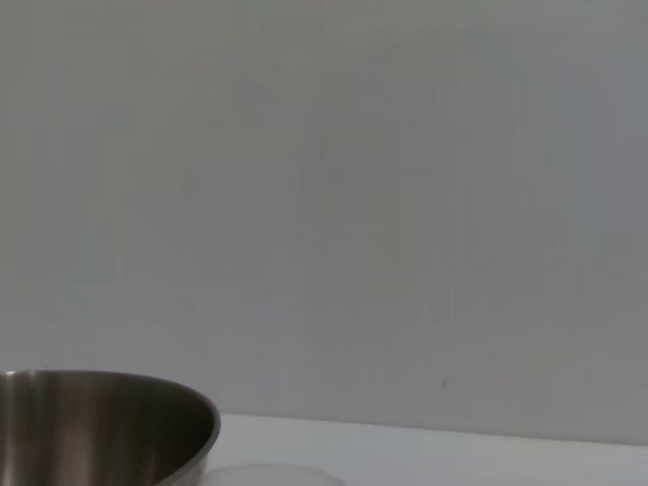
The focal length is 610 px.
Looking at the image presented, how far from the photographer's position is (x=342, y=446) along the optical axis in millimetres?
467

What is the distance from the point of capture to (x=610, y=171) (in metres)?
0.447

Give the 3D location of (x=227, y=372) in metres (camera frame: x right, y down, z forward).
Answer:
(-0.088, 0.108, 0.520)

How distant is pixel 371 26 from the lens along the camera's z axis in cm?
45.8

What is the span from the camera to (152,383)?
325mm

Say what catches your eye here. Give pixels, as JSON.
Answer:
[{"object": "cup", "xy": [265, 474]}]

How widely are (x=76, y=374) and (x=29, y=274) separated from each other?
0.232 meters

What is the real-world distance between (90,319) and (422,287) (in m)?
0.286

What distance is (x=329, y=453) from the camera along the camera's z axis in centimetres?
45.5

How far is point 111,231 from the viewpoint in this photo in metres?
0.518

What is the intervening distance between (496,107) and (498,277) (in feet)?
0.419

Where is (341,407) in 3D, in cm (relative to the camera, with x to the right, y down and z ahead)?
(0.9, 13.5, 50.7)

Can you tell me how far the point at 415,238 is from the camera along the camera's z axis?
0.477m

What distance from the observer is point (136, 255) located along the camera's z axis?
1.697ft

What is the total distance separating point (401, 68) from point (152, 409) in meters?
0.295
